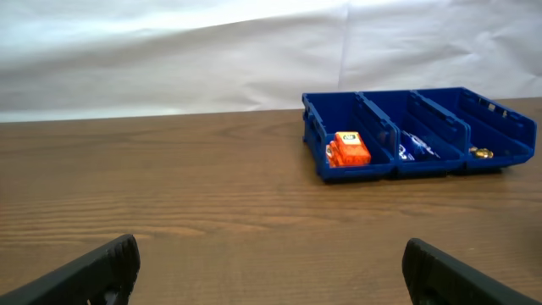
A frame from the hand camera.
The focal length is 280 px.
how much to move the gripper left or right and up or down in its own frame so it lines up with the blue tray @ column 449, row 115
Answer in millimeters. Right 242mm / down 51mm
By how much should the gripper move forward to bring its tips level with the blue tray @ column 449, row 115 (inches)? 12.5in
